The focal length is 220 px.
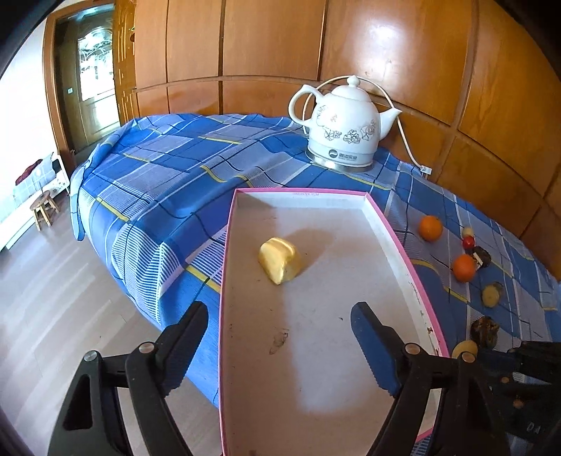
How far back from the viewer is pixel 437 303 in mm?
181

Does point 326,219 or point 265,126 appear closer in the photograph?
point 326,219

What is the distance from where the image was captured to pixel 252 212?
27.4cm

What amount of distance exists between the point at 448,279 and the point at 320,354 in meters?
0.209

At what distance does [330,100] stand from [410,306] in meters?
0.364

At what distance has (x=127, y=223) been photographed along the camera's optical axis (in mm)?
249

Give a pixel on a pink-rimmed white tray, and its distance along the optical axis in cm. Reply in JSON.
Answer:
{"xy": [393, 239], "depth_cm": 22.2}

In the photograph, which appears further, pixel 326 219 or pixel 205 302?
pixel 326 219

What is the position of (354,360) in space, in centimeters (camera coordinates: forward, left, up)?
(15.3, -6.3, -9.6)

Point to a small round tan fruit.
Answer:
[464, 349]

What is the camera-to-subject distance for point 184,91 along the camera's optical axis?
682 mm

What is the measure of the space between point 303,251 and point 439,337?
6.59 inches

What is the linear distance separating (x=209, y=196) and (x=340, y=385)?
0.253 m

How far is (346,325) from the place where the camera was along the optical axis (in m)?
0.176

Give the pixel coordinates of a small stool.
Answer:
(43, 206)

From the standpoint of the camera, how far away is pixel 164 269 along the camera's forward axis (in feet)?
0.634

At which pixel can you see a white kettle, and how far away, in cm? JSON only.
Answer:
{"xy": [345, 136], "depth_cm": 34.2}

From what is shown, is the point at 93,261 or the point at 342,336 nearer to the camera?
the point at 342,336

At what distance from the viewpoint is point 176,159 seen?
1.311 ft

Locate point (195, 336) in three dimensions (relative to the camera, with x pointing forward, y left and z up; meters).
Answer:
(0.091, 0.040, -0.044)

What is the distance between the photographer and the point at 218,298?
0.190 m
